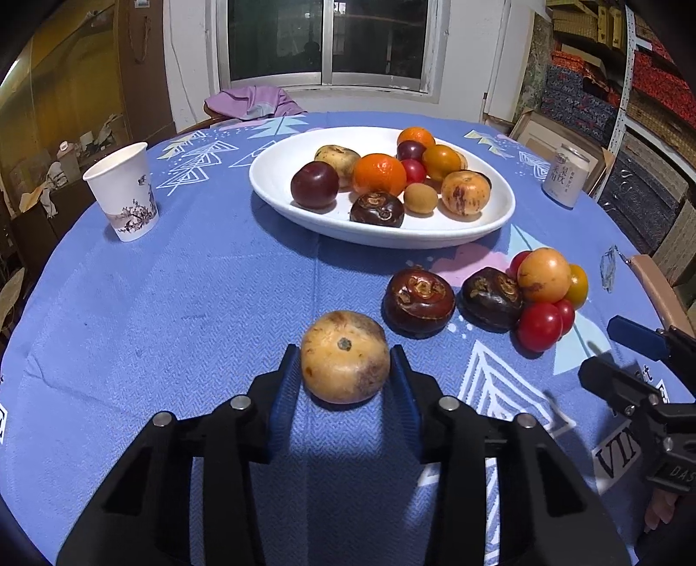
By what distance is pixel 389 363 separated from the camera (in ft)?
0.382

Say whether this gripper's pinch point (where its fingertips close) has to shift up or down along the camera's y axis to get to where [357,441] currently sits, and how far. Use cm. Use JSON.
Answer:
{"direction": "down", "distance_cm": 3.7}

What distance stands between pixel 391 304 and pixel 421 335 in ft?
0.087

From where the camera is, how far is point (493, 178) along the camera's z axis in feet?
0.785

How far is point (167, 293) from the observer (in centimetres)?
16.1

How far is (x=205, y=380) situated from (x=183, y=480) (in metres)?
0.076

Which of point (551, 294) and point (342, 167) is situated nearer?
point (551, 294)

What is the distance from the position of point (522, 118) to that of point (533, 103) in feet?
0.672

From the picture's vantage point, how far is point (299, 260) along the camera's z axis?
18.7cm

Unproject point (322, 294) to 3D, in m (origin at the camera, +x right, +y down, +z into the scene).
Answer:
(-0.013, 0.005, 0.167)

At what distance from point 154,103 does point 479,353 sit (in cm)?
142.4

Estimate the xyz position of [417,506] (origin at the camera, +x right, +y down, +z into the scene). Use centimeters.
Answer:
(3.3, 9.8, 8.7)

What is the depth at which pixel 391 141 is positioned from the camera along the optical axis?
12.48 inches

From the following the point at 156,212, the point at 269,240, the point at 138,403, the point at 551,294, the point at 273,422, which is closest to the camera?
the point at 273,422

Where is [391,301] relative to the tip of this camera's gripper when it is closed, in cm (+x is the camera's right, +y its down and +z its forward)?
(2.6, -2.7, 1.5)

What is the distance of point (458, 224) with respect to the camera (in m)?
0.211

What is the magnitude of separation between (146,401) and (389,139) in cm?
37.5

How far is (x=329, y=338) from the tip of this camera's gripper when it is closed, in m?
0.022

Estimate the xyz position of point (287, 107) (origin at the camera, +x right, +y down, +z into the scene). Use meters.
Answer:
(-0.214, -0.682, 0.838)

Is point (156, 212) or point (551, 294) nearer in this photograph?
point (551, 294)

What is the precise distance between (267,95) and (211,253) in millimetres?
968

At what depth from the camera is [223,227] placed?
0.698 feet

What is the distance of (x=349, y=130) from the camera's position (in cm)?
31.3

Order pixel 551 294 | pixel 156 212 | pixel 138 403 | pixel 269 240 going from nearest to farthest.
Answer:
pixel 138 403, pixel 551 294, pixel 269 240, pixel 156 212

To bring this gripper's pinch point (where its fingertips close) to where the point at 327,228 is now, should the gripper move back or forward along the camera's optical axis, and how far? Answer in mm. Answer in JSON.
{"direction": "forward", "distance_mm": 34}

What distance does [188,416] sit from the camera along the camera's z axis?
0.354 feet

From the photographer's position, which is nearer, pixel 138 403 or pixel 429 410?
pixel 429 410
